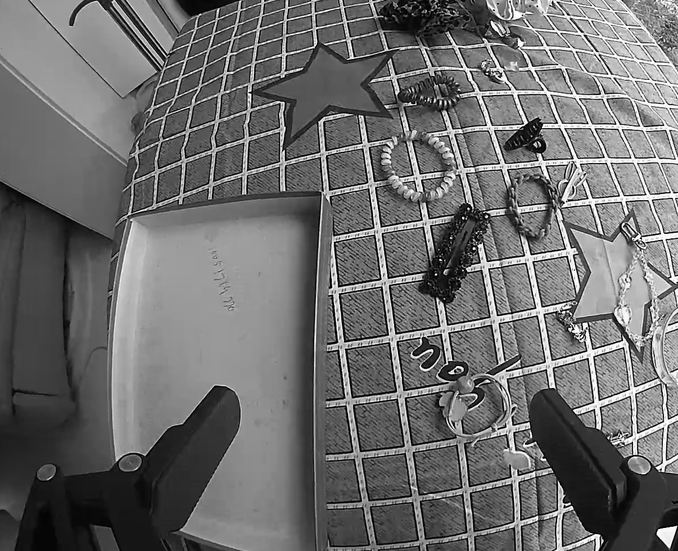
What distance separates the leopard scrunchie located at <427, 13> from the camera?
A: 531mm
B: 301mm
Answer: B
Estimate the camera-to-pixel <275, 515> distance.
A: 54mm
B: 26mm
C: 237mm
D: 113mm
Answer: C
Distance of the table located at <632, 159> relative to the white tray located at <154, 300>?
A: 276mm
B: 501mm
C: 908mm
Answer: B
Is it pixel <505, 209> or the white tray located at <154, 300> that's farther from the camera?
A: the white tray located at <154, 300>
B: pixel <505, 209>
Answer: A
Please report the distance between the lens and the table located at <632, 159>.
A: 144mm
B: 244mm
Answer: B
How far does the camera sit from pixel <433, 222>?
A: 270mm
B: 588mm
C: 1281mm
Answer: A
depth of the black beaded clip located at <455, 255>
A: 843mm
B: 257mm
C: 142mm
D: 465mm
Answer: B
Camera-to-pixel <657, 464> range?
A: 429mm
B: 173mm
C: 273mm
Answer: B
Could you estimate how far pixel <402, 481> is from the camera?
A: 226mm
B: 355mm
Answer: A
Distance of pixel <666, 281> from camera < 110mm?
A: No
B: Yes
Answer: A
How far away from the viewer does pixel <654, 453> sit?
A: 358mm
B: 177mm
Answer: B
